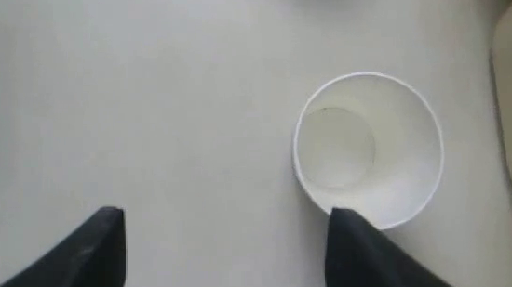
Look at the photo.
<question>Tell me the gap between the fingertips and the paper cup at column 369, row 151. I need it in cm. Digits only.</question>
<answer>20.5</answer>
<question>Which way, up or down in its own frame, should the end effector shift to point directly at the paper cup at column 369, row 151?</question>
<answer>down</answer>
